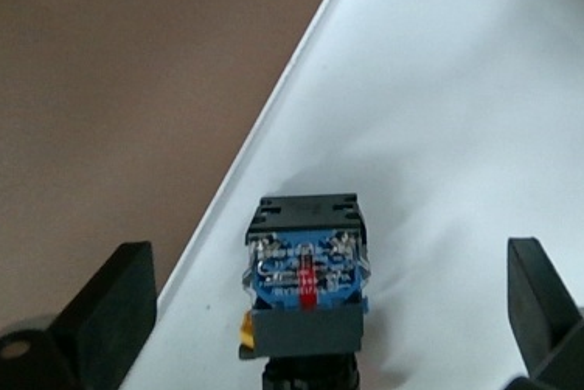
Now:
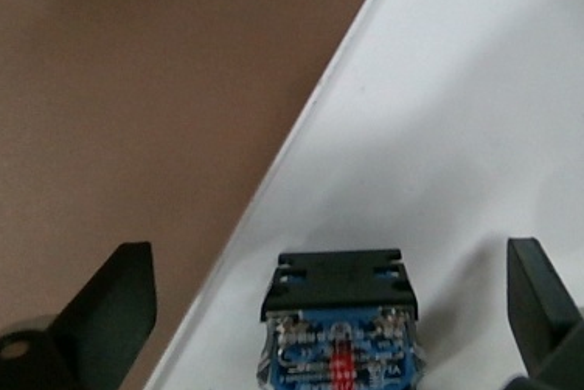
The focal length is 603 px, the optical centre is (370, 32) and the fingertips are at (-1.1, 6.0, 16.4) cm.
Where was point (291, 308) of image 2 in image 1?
[267, 230]
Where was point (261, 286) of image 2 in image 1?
[246, 222]
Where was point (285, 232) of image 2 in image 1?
[264, 179]
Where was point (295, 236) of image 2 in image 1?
[273, 182]
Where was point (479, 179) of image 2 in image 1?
[422, 140]
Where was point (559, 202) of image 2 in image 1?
[490, 160]
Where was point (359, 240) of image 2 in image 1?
[324, 185]
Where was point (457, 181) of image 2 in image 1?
[404, 140]
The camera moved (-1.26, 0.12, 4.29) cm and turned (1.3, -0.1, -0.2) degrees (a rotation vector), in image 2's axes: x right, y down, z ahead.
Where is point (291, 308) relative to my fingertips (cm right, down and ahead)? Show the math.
Same point in image 1: (267, 230)
Lens distortion: small
Without the rotation = (267, 230) rotated by (-1.3, 0.1, 0.2) degrees = (267, 245)
Shift in y = 245 - 308 = -63 px
Pixels from centre = 245 - 32 = 213 px
Depth = (focal length * move down - pixels from centre * move ahead) / shift = (603 * 0.12 - 213 * 4.29) / (-63) = (72.36 - 913.77) / (-63) = -841.41 / (-63) = 13.4 cm
Right of the camera = (x - centre x) * depth / focal length = (291 - 370) * 13.4 / 603 = -1.8 cm
Down from the camera = (y - centre y) * depth / focal length = (308 - 32) * 13.4 / 603 = 6.1 cm
From the fingertips = (right, down, depth) - fingertips = (-1.8, 6.1, 13.4) - (-1.1, 6.0, 16.4) = (-0.7, 0.1, -3.0) cm
Between the fingers? maybe
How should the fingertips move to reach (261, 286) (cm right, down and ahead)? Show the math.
Same point in image 1: (246, 222)
Lens distortion: small
Without the rotation = (246, 222) rotated by (-1.3, 0.1, 0.2) degrees = (245, 237)
Shift in y = 237 - 286 = -49 px
Pixels from centre = 237 - 32 = 205 px
Depth = (focal length * move down - pixels from centre * move ahead) / shift = (603 * 0.12 - 205 * 4.29) / (-49) = (72.36 - 879.45) / (-49) = -807.09 / (-49) = 16.5 cm
Right of the camera = (x - centre x) * depth / focal length = (261 - 370) * 16.5 / 603 = -3.0 cm
Down from the camera = (y - centre y) * depth / focal length = (286 - 32) * 16.5 / 603 = 7.0 cm
From the fingertips = (right, down, depth) - fingertips = (-3.0, 7.0, 16.5) - (-1.1, 6.0, 16.4) = (-1.9, 1.0, 0.1) cm
Between the fingers? maybe
